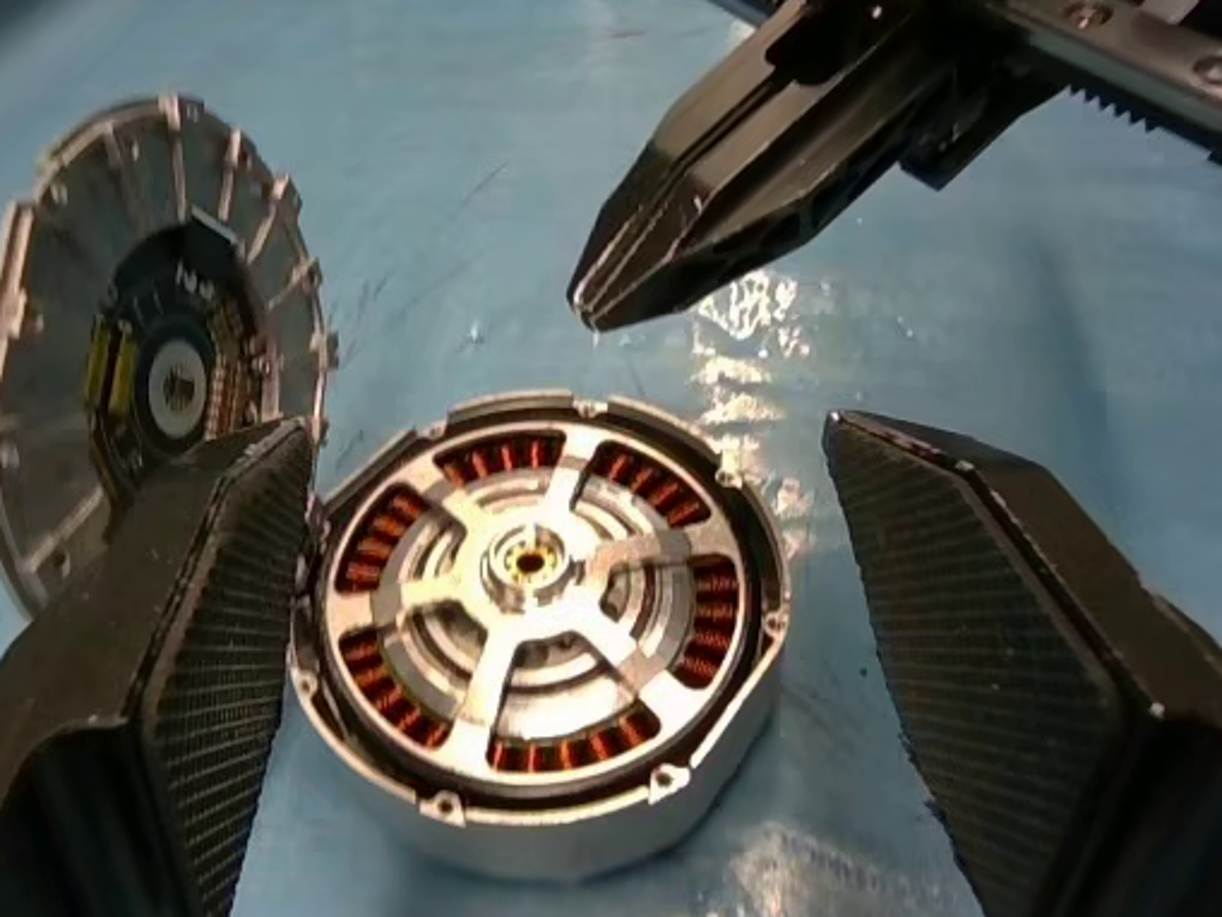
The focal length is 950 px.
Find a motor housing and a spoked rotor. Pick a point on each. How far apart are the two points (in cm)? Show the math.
Motor housing: at (685, 726), depth ~ 15.4 cm
Spoked rotor: at (529, 572), depth ~ 18.1 cm
Difference across the image ~ 3.1 cm
Depth difference = 18.1 - 15.4 = 2.7 cm
Total distance = sqrt(difference across the image**2 + depth difference**2) = sqrt(3.1**2 + 2.7**2) = 4.1 cm
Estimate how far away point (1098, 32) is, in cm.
13.3
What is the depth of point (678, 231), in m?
0.144
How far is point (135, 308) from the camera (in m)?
0.144
